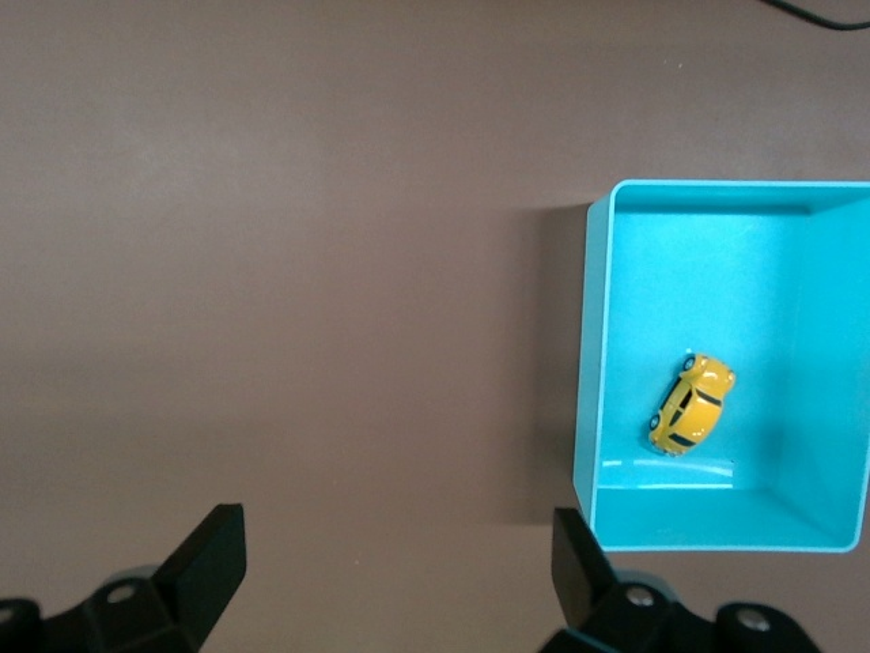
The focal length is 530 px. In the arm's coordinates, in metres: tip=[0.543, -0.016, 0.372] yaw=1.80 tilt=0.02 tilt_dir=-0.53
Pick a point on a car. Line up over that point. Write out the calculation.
Car: pixel (689, 411)
Going straight down, the gripper lands at: (429, 338)
Error right in the image ≈ 0.256 m
Error up in the image ≈ -0.071 m
Image right, in the arm's axes = (cos(yaw), sin(yaw)) = (cos(1.80), sin(1.80)) = (-0.227, 0.974)
Image up, in the arm's axes = (-sin(yaw), cos(yaw)) = (-0.974, -0.227)
Move = error right × image right + error up × image up = 0.256 × (-0.227, 0.974) + (-0.071) × (-0.974, -0.227) = (0.011, 0.265) m
New position = tip + move = (0.543, -0.016) + (0.011, 0.265) = (0.554, 0.249) m
Distance to move = √(0.011² + 0.265²) = 0.265 m
Lined up to begin with (within 0.02 m)? 0.265 ≥ 0.02, so no
